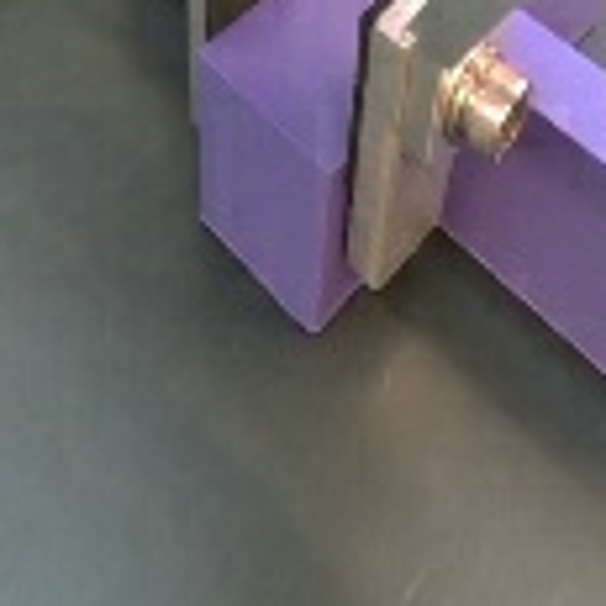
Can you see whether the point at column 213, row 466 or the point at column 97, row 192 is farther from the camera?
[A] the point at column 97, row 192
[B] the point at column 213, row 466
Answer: A
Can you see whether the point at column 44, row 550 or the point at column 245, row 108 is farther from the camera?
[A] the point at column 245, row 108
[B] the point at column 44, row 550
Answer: A
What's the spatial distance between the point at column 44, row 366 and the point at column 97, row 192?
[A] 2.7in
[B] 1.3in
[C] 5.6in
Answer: B
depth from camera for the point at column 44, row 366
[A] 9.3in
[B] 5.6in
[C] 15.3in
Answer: B
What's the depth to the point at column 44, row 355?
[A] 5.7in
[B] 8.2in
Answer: A
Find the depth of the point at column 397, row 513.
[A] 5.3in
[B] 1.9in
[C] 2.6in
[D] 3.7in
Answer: A
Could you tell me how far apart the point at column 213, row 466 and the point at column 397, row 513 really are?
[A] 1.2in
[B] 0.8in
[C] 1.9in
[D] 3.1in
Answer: A
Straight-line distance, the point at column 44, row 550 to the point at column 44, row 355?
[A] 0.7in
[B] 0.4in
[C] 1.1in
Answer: C
